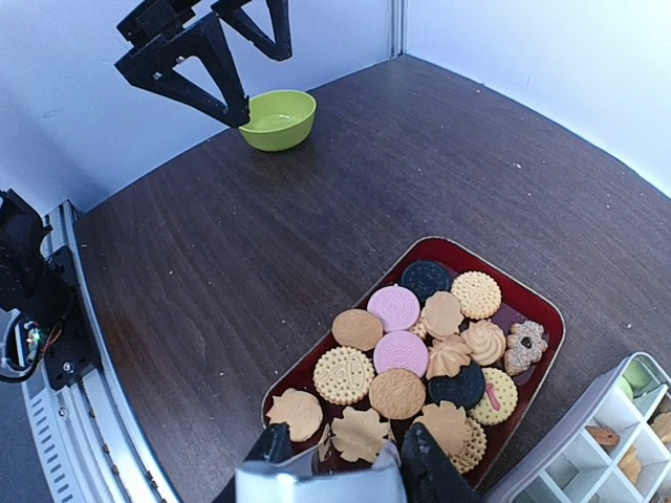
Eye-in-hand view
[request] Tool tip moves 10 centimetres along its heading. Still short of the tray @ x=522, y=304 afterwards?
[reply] Yes.
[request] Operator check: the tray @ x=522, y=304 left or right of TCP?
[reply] right
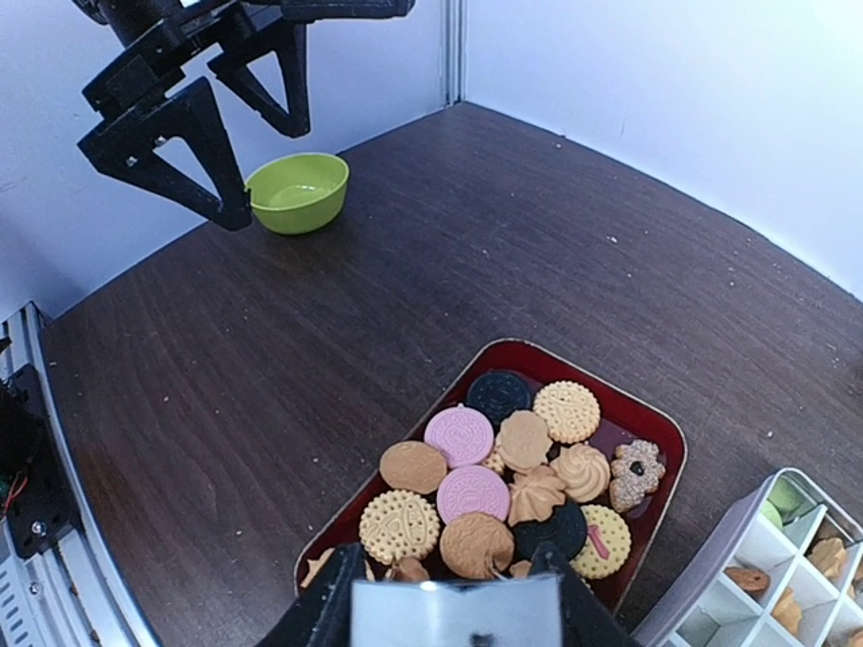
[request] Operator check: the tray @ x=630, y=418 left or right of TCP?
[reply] right
